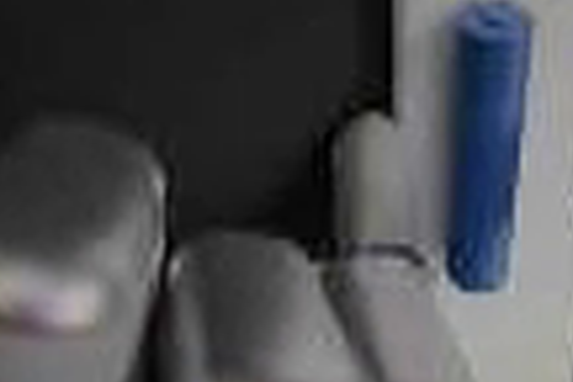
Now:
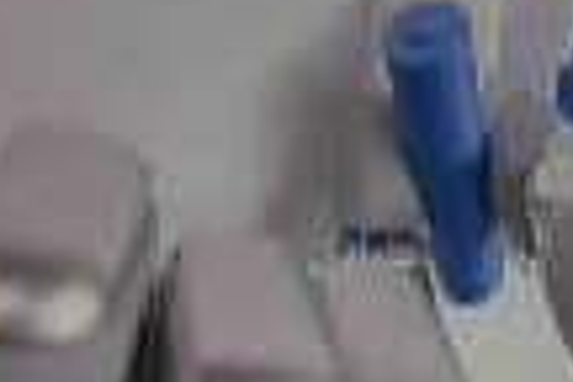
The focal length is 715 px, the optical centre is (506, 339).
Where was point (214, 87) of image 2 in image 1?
out of view
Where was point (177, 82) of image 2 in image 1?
out of view
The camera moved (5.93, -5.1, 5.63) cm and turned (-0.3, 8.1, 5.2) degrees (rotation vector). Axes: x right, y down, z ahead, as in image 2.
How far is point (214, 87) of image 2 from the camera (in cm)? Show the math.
Same point in image 1: out of view, so can't triangulate
Depth ~ 11.3 cm
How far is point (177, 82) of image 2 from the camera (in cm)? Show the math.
Same point in image 1: out of view, so can't triangulate
Depth ~ 10.7 cm
